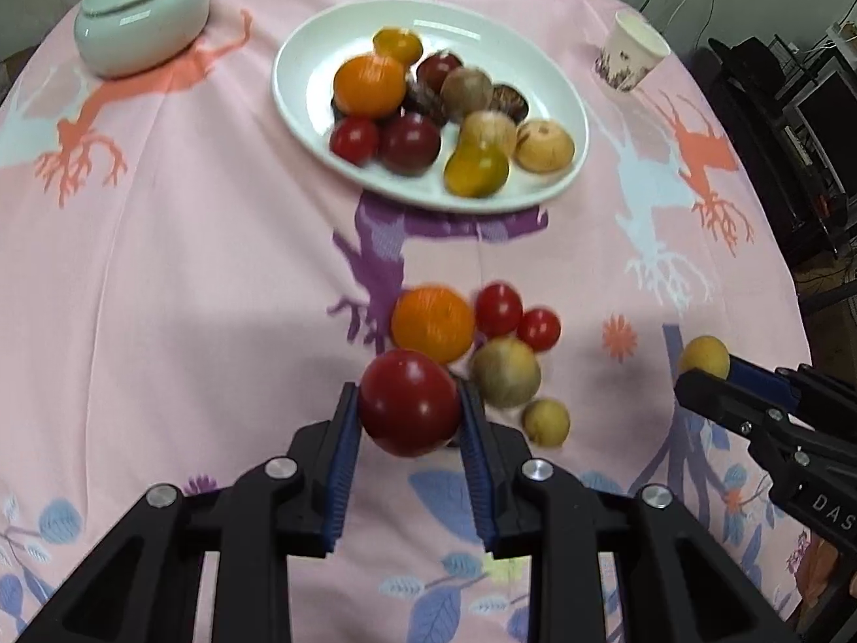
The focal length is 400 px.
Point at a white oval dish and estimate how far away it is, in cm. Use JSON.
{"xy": [340, 33], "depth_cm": 29.9}
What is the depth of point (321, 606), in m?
0.167
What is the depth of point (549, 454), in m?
0.222
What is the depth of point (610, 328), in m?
0.263
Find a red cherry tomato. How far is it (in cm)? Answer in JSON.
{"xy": [408, 408], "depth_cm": 10.5}
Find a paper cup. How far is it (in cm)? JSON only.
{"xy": [634, 48], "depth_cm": 30.7}
